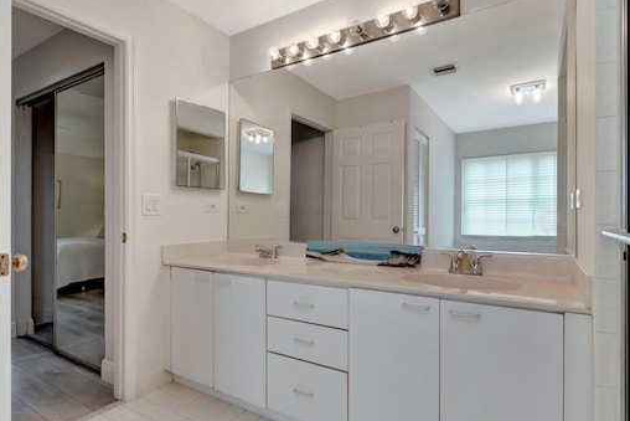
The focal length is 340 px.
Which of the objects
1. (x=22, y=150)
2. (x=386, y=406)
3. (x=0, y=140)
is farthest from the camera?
(x=22, y=150)

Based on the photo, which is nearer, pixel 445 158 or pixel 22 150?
pixel 445 158

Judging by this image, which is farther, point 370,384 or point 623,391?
point 370,384

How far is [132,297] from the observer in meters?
1.96

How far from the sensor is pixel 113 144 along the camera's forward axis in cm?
219

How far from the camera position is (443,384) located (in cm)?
123

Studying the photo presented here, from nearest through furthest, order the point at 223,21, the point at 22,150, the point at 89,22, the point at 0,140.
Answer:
the point at 0,140, the point at 89,22, the point at 223,21, the point at 22,150

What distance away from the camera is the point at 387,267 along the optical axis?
1.92 metres

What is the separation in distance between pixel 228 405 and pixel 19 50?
3103 mm

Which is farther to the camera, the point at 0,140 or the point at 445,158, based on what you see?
the point at 445,158

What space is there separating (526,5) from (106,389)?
10.1ft

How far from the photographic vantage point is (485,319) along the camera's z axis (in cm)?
117

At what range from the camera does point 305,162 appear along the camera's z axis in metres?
2.32

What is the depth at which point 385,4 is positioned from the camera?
196 cm

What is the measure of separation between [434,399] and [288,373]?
675 mm

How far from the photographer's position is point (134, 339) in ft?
6.47

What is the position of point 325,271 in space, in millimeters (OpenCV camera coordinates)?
(56, 318, 1767)

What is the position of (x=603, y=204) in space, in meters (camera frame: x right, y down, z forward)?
(0.85, -0.02, 1.00)

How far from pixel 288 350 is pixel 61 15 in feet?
6.42

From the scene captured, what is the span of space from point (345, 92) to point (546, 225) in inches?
52.6

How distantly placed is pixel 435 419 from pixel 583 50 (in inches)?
57.1

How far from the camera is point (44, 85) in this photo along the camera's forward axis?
2.62m

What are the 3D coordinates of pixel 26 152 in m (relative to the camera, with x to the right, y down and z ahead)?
(-2.46, -0.49, 2.97)
